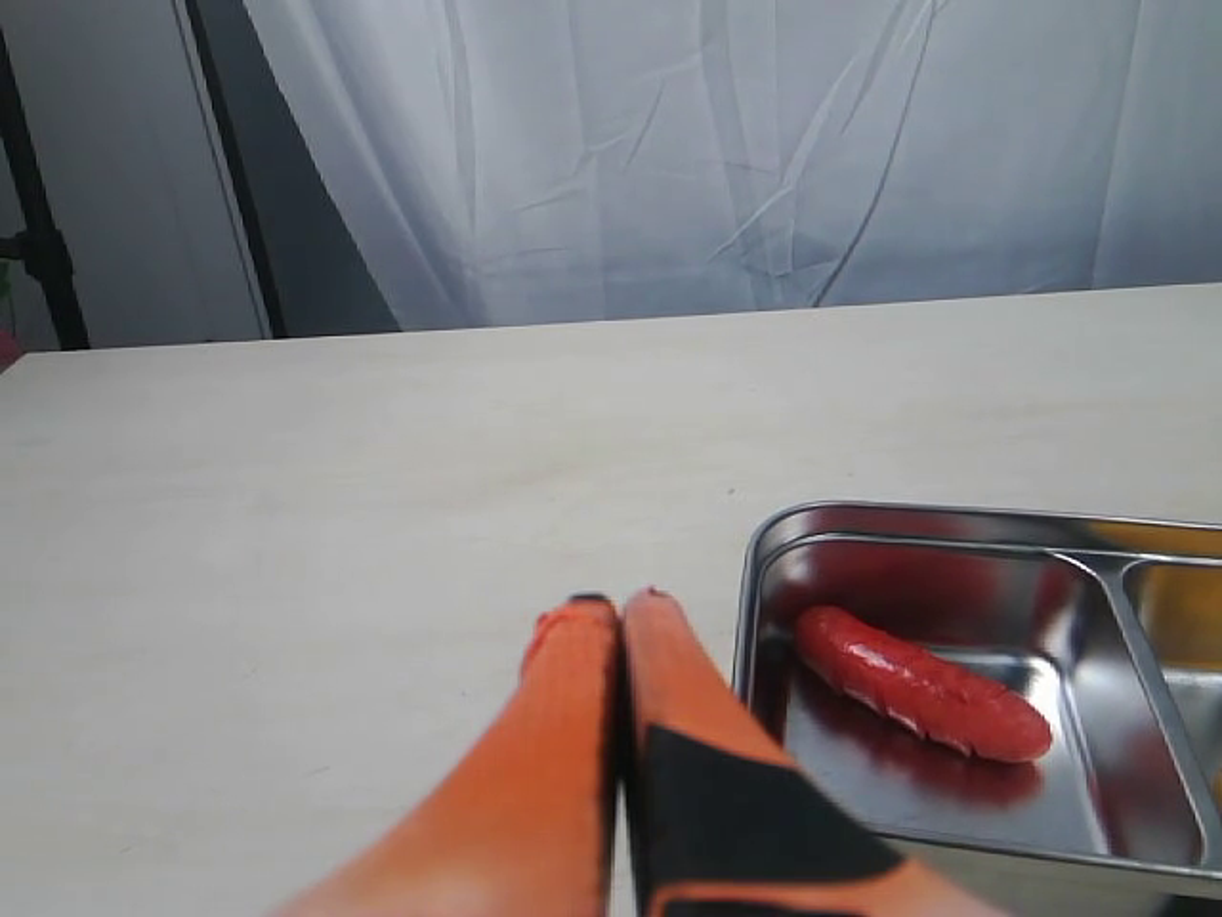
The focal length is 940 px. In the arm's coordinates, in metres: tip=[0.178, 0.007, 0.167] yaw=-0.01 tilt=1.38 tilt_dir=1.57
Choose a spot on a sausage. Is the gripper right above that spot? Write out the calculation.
Sausage: at (944, 702)
Spot straight below the gripper: below the image
Gap right in the image ≈ 0.115 m
Gap up in the image ≈ 0.150 m
Image right, in the arm's axes = (cos(yaw), sin(yaw)) = (cos(-0.01), sin(-0.01)) = (1.000, -0.010)
Image up, in the arm's axes = (-sin(yaw), cos(yaw)) = (0.010, 1.000)
Move = gap right · image right + gap up · image up = 0.115 · (1.000, -0.010) + 0.150 · (0.010, 1.000) = (0.117, 0.149) m
Target = tip + move = (0.178, 0.007) + (0.117, 0.149) = (0.295, 0.156) m
Length of the move = √(0.117² + 0.149²) = 0.189 m
Lined up (within 0.02 m)? 0.189 ≥ 0.02, so no
